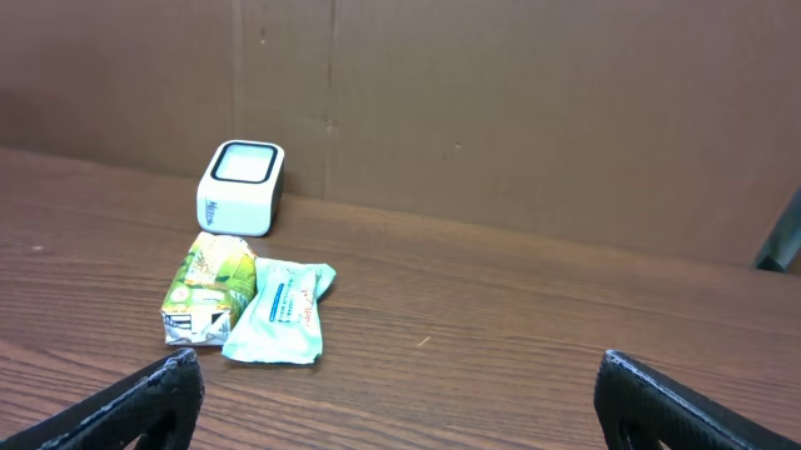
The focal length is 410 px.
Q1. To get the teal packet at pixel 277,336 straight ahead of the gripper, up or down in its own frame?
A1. Go down.

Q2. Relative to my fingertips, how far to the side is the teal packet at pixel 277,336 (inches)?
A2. Approximately 4 inches left.

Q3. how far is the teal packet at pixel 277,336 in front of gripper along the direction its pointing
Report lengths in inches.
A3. 7 inches ahead.

